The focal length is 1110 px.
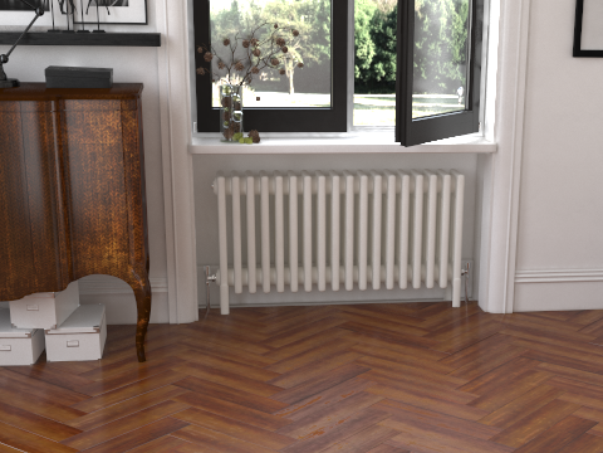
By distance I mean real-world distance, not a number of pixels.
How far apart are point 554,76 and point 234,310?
2.06 metres

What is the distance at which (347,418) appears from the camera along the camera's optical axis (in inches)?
175

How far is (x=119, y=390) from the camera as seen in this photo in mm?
4786

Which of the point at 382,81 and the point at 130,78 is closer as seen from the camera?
the point at 130,78

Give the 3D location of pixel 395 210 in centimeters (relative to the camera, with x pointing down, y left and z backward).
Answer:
(-8, -49, -588)

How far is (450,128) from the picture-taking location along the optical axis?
18.7 ft

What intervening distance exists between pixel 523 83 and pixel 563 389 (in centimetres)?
169

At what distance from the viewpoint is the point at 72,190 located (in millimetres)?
4944

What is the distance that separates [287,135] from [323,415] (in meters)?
1.89

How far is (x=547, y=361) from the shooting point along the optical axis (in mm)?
5116

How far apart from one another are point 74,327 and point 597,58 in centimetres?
291

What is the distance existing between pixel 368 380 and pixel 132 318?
1445mm

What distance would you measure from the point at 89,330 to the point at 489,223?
6.96 feet

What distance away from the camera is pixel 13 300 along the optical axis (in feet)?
16.3

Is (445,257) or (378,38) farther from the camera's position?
(378,38)

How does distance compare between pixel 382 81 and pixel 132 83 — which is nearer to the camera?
pixel 132 83

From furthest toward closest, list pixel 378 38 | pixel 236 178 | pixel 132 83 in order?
pixel 378 38, pixel 236 178, pixel 132 83

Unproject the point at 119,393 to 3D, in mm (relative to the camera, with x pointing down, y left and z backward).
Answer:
(708, 769, -4758)

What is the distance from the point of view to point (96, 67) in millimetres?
5476

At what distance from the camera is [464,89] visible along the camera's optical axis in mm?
5827

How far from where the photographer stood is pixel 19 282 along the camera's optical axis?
4.95 meters

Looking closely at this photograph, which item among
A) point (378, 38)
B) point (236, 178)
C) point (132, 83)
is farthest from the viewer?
point (378, 38)

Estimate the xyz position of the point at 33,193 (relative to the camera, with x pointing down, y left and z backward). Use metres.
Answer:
(-0.13, 1.13, -4.88)
